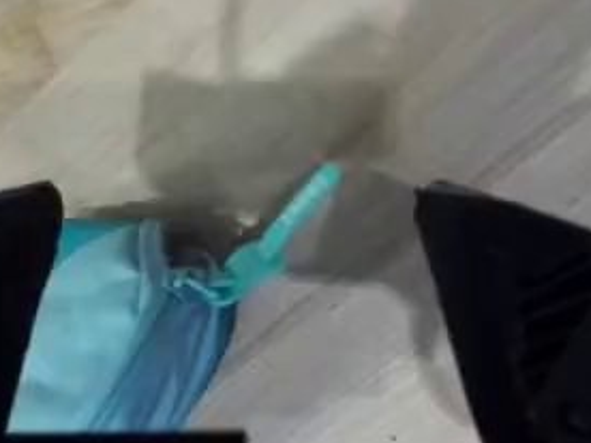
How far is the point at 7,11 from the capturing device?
29.7 centimetres

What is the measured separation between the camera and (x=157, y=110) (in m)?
0.30

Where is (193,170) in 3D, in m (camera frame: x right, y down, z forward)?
(-0.040, -0.020, 0.300)

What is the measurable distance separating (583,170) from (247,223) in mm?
121

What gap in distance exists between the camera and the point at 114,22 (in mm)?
291

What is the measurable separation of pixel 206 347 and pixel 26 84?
12.6 cm

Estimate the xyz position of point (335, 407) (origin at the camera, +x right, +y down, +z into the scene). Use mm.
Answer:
(15, 72, 314)

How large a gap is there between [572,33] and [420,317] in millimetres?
114

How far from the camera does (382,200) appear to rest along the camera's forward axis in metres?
0.29

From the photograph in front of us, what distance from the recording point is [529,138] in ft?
0.91

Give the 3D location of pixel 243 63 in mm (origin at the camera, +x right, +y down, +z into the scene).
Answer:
(-20, -59, 287)

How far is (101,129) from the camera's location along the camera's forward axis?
30.3 centimetres

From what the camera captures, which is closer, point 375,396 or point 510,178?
point 510,178

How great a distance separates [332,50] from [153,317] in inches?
4.46

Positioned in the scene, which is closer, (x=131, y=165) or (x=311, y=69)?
(x=311, y=69)

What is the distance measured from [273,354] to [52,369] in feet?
0.30

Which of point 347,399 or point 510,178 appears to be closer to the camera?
point 510,178

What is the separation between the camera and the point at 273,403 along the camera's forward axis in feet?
1.04

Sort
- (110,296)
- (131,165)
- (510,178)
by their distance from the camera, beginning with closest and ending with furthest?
(110,296) < (510,178) < (131,165)

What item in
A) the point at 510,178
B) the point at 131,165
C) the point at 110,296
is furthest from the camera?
the point at 131,165

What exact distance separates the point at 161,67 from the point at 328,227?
3.46 inches

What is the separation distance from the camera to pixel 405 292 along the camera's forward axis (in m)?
0.30

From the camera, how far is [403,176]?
0.29m
